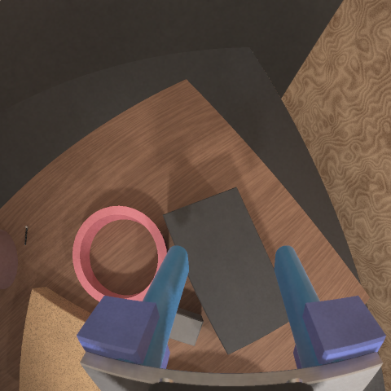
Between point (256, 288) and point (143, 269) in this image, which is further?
point (143, 269)

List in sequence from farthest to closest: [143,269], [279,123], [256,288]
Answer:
[279,123] → [143,269] → [256,288]

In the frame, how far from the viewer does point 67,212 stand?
8.81 inches

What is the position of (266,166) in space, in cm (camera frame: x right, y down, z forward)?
(8.2, -3.4, 25.1)

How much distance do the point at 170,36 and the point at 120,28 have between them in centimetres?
44.7

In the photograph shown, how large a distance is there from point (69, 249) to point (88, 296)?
0.053 metres

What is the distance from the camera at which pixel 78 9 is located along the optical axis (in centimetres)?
149.7

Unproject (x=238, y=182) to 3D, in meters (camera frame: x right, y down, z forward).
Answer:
(0.047, -0.014, 0.244)

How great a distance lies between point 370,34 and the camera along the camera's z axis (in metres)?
0.211

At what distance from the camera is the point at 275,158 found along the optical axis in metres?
0.257

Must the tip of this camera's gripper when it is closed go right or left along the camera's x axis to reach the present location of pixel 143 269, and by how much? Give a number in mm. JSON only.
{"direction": "left", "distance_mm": 73}

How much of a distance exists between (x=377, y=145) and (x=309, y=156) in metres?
0.158

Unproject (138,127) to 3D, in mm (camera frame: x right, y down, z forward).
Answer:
(-69, -79, 256)

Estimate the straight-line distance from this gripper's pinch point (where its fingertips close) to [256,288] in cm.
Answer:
5.8

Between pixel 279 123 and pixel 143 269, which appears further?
pixel 279 123

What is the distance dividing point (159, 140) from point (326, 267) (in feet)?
0.795

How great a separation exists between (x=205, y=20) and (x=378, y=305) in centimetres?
205.0

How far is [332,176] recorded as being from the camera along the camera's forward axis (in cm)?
41.8

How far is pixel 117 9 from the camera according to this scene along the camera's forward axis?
4.869ft

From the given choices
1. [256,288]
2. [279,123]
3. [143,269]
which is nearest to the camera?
[256,288]

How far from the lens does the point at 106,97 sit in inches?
10.58

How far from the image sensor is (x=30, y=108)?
261mm

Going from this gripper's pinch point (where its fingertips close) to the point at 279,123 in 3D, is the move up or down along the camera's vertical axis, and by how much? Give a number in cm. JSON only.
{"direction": "up", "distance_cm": 13.4}

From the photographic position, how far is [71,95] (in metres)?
0.269

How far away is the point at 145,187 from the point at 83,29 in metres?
2.007
